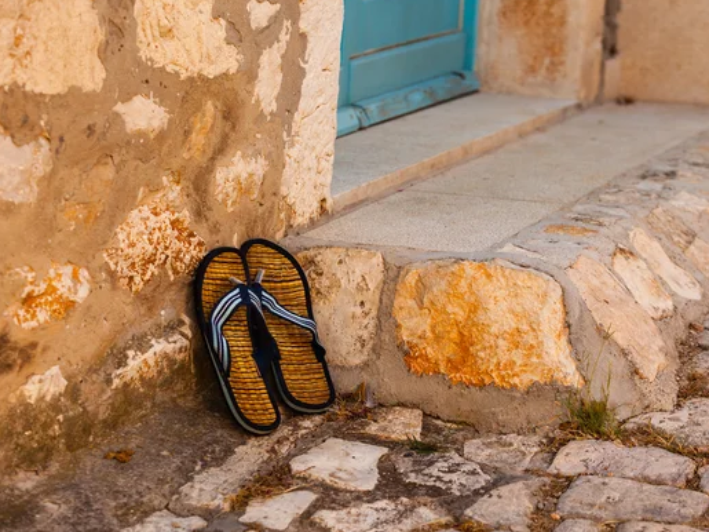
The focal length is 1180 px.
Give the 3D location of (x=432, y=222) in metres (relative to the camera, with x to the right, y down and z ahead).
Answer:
(0.22, -0.12, 3.25)

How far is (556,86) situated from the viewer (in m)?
5.48

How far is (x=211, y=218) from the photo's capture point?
2.85 meters

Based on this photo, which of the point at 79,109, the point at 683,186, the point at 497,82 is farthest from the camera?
the point at 497,82

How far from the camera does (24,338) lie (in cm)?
232

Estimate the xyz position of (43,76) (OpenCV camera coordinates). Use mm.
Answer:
(-596, -362, 2263)

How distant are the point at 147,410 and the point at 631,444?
109cm

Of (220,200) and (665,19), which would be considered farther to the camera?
(665,19)

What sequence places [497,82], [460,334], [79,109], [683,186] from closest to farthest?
[79,109]
[460,334]
[683,186]
[497,82]

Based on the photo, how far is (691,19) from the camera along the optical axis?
5.63 metres

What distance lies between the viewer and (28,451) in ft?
7.75

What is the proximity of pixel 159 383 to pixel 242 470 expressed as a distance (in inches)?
12.9

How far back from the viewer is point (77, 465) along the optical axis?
7.99 feet

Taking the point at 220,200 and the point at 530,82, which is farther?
the point at 530,82

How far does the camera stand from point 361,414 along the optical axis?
284 centimetres

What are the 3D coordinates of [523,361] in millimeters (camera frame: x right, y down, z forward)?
(394, 223, 2739)

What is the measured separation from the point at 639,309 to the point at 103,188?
1.38 metres

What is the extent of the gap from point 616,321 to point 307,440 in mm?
801

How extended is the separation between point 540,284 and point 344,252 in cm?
52

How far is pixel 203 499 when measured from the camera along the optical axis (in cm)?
237

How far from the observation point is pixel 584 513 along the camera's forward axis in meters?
2.33

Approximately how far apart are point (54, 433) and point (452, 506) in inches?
32.6

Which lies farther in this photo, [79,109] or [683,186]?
[683,186]
